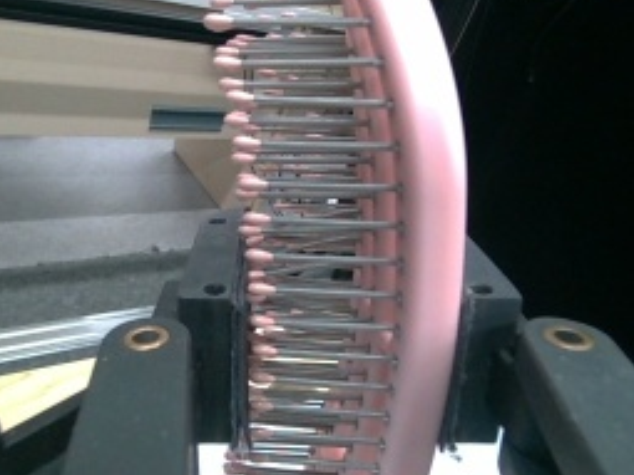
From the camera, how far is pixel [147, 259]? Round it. The range from the camera to pixel [147, 259] is 1.5m.
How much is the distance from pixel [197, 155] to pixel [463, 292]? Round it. Pixel [197, 155] and pixel [463, 292] are 1.9m apart.
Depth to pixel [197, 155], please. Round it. Measured from the camera, pixel [197, 155] is 1.9m away.
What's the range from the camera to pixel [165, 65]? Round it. In this image, the depth of pixel [165, 65] is roughly 1.3m.
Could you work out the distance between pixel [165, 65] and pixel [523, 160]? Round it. The direct distance between pixel [165, 65] and pixel [523, 160] works out to 0.9m.
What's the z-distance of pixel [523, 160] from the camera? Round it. The camera sees pixel [523, 160] at a depth of 1.4m.
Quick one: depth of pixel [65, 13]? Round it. Pixel [65, 13] lies at roughly 0.8m from the camera.
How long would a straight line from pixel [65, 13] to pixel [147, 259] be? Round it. A string stretched from pixel [65, 13] to pixel [147, 259] would measure 0.8m.
